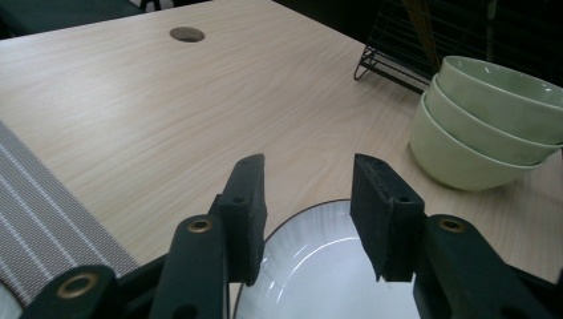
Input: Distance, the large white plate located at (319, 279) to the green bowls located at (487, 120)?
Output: 184 mm
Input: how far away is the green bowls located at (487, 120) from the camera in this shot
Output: 230 mm
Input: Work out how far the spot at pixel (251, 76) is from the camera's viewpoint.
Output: 373 mm
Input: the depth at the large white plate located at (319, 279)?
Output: 189 mm
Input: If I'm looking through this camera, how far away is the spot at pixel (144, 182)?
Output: 232 mm
